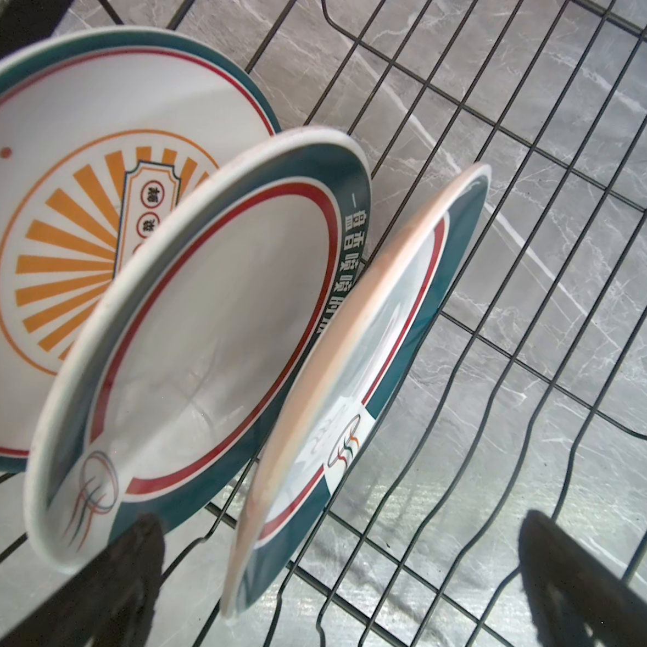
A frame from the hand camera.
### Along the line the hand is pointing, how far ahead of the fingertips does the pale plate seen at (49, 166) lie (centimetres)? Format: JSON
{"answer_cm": 6.9}

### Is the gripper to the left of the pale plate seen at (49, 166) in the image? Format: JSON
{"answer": false}

